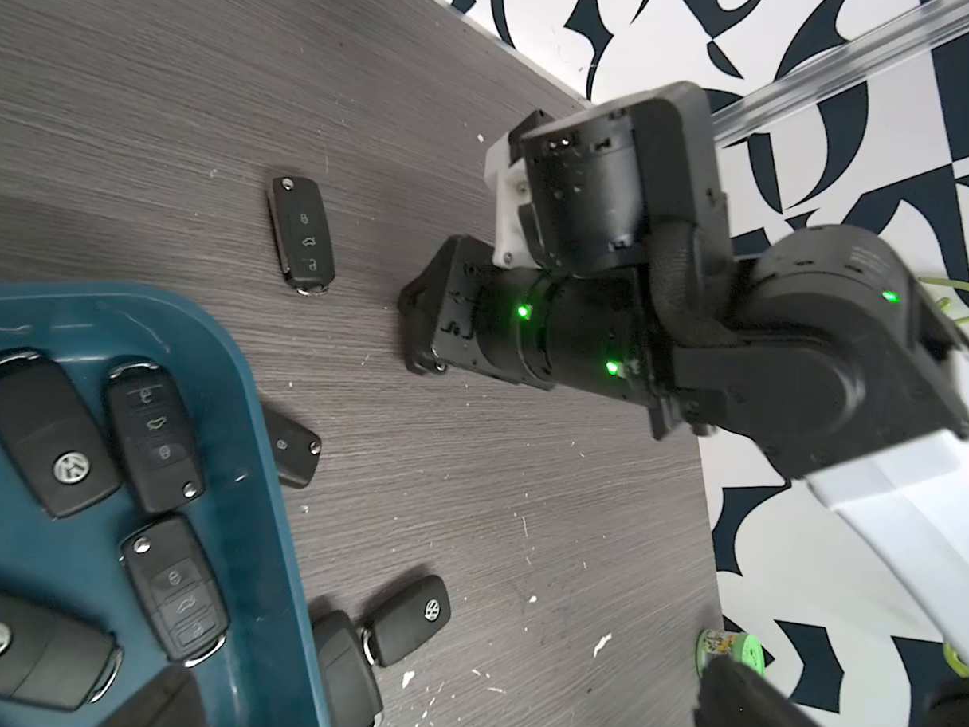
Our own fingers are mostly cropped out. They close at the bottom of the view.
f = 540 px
- Forward gap along the approach axis between gripper tips and the black car key at (x=35, y=409) (inches)?
= 5.4
- Relative to the gripper, how far over to the left or right is the black car key at (x=35, y=409) (inches)? Use signs: + is right.
= -6.8
